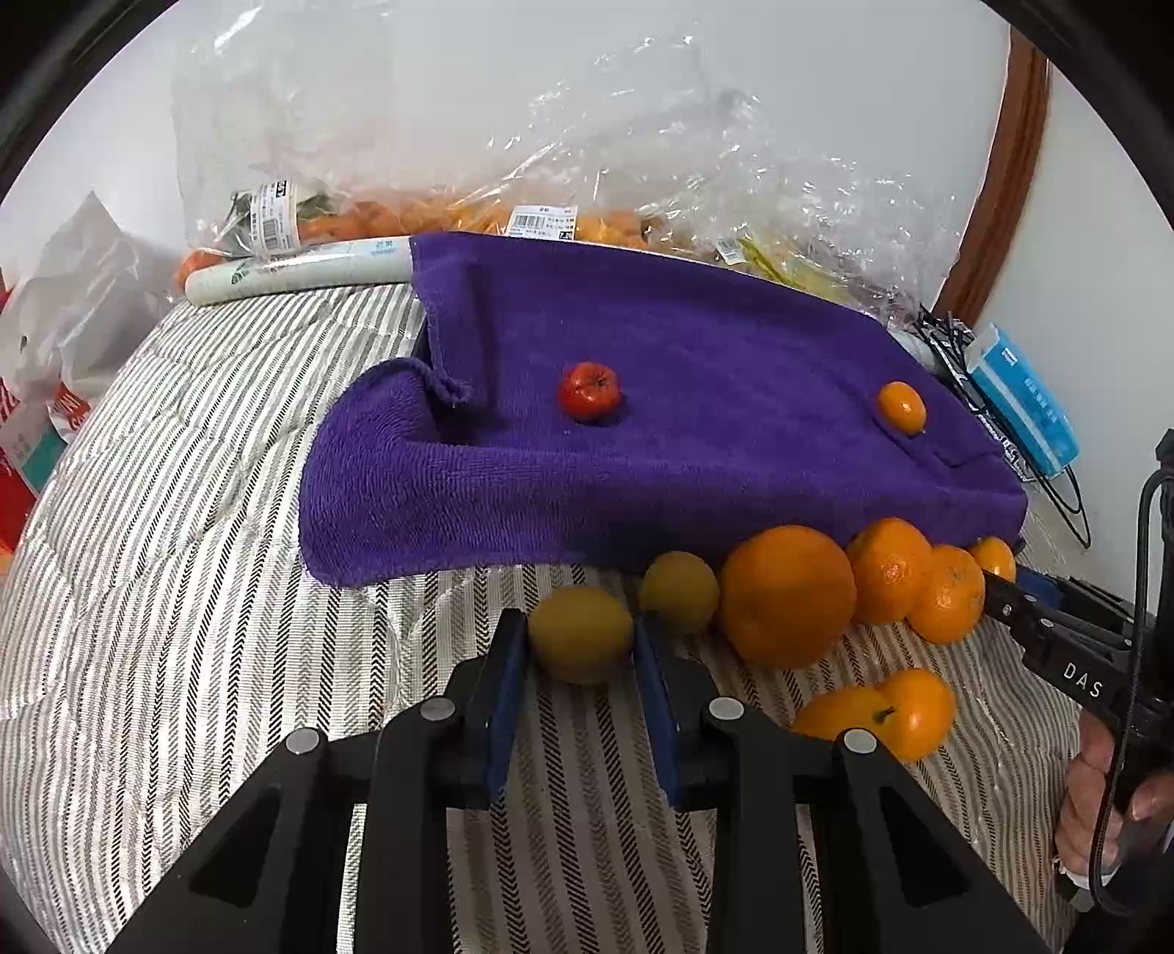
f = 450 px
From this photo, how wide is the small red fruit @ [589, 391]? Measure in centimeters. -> It measures about 2.5 cm.
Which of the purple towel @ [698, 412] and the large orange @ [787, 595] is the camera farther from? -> The purple towel is farther.
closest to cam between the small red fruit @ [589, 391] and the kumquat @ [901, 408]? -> It looks like the small red fruit is nearer.
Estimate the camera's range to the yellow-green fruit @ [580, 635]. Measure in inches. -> That's 4.2 in.
